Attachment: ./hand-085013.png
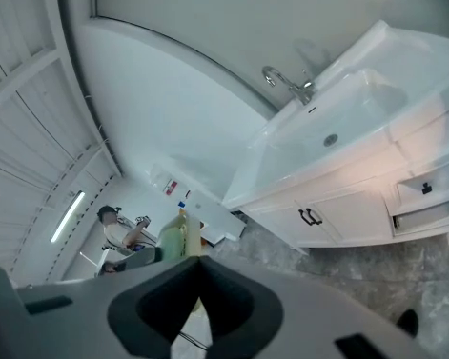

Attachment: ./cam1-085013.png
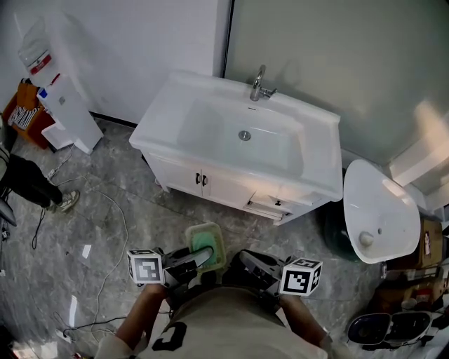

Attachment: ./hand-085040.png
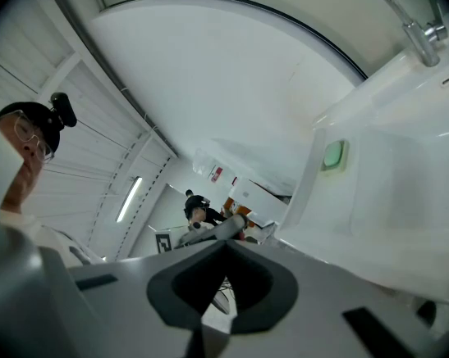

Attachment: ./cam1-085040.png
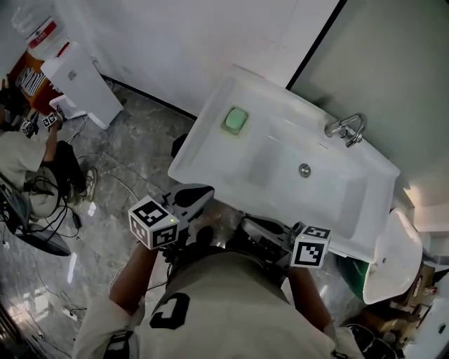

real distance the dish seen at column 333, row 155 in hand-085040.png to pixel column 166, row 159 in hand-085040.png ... 438.8 centimeters.
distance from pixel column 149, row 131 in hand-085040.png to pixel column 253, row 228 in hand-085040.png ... 267.2 centimeters.
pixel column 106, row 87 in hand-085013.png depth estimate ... 104.7 centimeters.
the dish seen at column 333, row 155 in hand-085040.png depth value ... 29.7 centimeters.
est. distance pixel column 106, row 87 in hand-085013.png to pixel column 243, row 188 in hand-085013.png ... 167.9 centimeters.
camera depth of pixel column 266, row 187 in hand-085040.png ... 196.5 centimeters.
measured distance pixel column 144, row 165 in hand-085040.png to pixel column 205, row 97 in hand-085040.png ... 303.2 centimeters.
